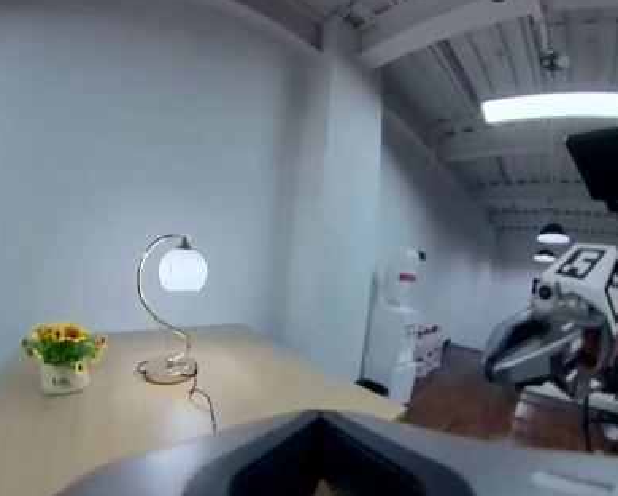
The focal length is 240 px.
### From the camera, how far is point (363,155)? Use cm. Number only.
149

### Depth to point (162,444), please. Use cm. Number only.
28

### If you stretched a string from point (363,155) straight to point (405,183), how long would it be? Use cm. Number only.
98

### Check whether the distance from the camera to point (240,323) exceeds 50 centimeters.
Yes

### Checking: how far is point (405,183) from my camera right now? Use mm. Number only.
2266

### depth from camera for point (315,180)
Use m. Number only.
1.31

